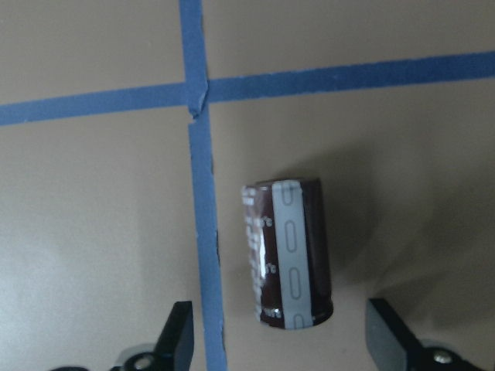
Q1. Do you know how wide the capacitor is? Measure in cm.
A1. 2.8

Q2. Camera distance of the capacitor? Measure in cm.
A2. 12.1

